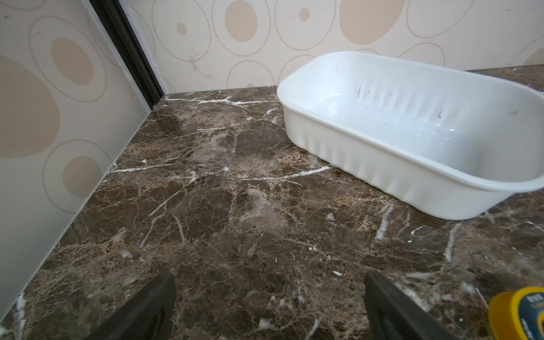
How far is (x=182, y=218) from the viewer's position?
21.6 cm

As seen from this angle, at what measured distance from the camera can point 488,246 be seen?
175 millimetres

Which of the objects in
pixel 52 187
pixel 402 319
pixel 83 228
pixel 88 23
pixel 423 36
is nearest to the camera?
pixel 402 319

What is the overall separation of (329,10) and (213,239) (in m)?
0.391

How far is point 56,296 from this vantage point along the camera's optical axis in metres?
0.175

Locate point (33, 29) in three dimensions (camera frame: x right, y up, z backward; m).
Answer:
(-0.299, 0.164, -0.241)

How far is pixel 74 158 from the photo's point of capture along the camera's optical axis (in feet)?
0.922

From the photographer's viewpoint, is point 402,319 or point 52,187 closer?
point 402,319

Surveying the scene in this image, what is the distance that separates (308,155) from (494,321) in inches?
7.87

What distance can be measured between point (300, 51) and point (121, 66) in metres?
0.344

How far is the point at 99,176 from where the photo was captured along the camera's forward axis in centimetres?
31.9

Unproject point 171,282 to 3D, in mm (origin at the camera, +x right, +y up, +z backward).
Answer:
(-48, -50, -94)

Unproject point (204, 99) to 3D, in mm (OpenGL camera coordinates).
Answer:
(-129, 126, -378)

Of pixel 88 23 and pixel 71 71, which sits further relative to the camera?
pixel 88 23

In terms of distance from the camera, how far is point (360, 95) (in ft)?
1.053

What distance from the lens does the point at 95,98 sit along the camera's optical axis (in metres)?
0.318

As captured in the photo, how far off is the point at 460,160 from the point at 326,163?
154 millimetres

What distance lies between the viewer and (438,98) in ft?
0.853

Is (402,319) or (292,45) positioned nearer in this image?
(402,319)

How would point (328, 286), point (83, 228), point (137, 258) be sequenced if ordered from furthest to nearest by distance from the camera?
point (83, 228)
point (137, 258)
point (328, 286)

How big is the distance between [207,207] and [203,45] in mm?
315

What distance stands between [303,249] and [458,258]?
12.8 cm

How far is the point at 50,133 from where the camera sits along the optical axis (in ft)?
0.832
